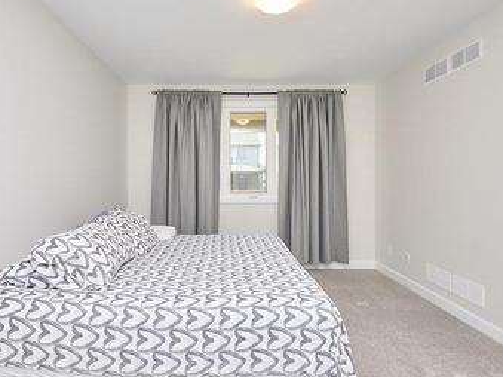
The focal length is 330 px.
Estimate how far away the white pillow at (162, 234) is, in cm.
315.8
